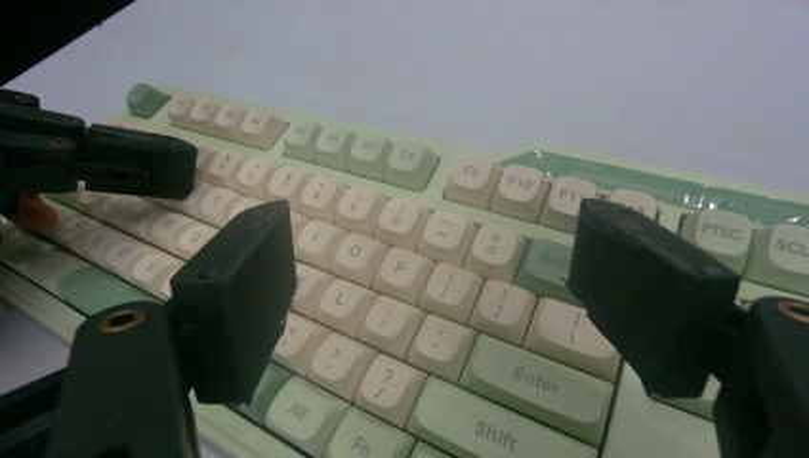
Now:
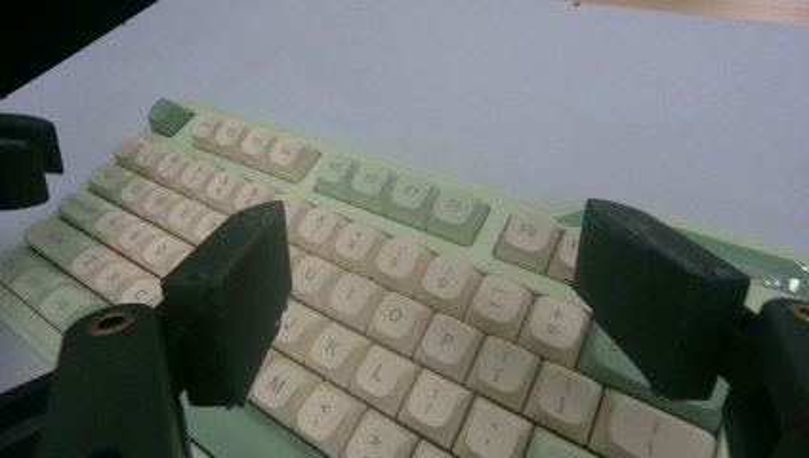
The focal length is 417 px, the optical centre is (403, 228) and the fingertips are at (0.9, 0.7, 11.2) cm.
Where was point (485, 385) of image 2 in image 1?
[434, 302]
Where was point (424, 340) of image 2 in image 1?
[381, 269]
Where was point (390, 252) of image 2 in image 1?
[349, 199]
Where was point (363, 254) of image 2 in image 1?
[326, 203]
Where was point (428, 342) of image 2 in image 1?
[384, 271]
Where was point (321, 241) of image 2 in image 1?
[289, 195]
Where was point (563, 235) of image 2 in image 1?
[502, 174]
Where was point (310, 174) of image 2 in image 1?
[279, 141]
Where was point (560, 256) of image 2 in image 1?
[499, 192]
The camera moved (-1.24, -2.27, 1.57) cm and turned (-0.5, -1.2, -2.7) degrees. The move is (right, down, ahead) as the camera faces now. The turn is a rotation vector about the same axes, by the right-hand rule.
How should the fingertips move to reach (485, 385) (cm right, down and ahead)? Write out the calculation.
In image 1: (434, 302)
Lens distortion: small
Corrected for the turn = (434, 302) rotated by (0.5, 1.2, 2.7) degrees = (439, 300)
Shift in y = 300 - 385 = -85 px
Pixels from centre = 300 - 228 = 72 px
Depth = (focal length * move down - pixels from centre * move ahead) / shift = (417 * (-2.27) - 72 * 1.57) / (-85) = (-946.59 - 113.04) / (-85) = -1059.63 / (-85) = 12.5 cm
Right of the camera = (x - centre x) * depth / focal length = (485 - 403) * 12.5 / 417 = 2.5 cm
Down from the camera = (y - centre y) * depth / focal length = (385 - 228) * 12.5 / 417 = 4.7 cm
From the fingertips = (right, down, depth) - fingertips = (2.5, 4.7, 12.5) - (0.9, 0.7, 11.2) = (1.6, 4.0, 1.3) cm
Between the fingers? no
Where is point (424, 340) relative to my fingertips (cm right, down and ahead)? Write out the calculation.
In image 1: (381, 269)
Lens distortion: small
Corrected for the turn = (381, 269) rotated by (0.5, 1.2, 2.7) degrees = (388, 264)
Shift in y = 264 - 340 = -76 px
Pixels from centre = 264 - 228 = 36 px
Depth = (focal length * move down - pixels from centre * move ahead) / shift = (417 * (-2.27) - 36 * 1.57) / (-76) = (-946.59 - 56.52) / (-76) = -1003.11 / (-76) = 13.2 cm
Right of the camera = (x - centre x) * depth / focal length = (424 - 403) * 13.2 / 417 = 0.7 cm
Down from the camera = (y - centre y) * depth / focal length = (340 - 228) * 13.2 / 417 = 3.5 cm
From the fingertips = (right, down, depth) - fingertips = (0.7, 3.5, 13.2) - (0.9, 0.7, 11.2) = (-0.2, 2.8, 2.0) cm
Between the fingers? no
